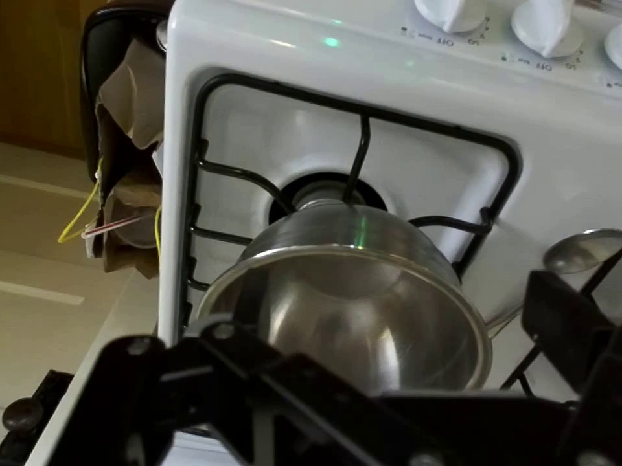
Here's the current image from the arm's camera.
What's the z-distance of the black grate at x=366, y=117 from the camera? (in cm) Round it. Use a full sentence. The camera's distance to the black grate at x=366, y=117 comes out to 32 centimeters.
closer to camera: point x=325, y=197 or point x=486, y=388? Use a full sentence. Point x=325, y=197 and point x=486, y=388 differ in depth, and the closer of them is point x=325, y=197.
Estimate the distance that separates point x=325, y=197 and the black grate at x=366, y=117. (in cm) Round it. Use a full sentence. Measured in 3D, the distance from point x=325, y=197 to the black grate at x=366, y=117 is 8 centimeters.
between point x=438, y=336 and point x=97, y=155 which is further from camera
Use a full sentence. Of point x=438, y=336 and point x=97, y=155, the camera is farther from point x=97, y=155.
